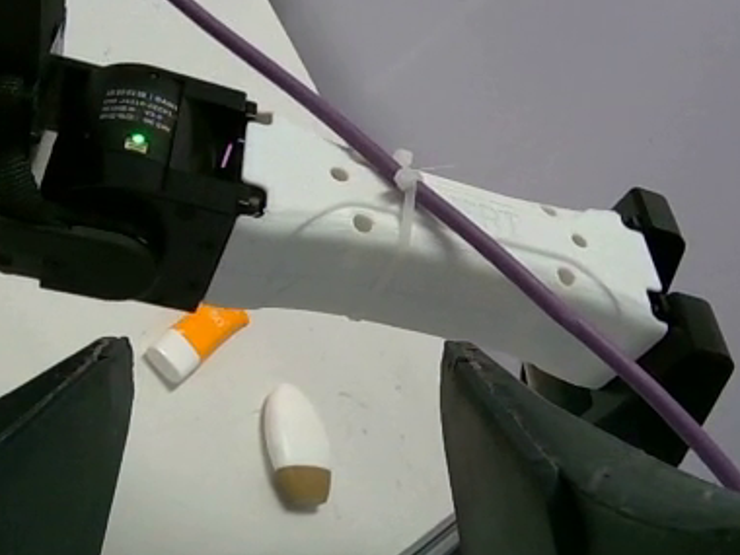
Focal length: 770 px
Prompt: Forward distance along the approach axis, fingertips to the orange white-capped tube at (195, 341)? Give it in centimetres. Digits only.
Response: 24.2

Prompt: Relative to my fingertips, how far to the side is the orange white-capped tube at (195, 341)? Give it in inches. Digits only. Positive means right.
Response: -3.3

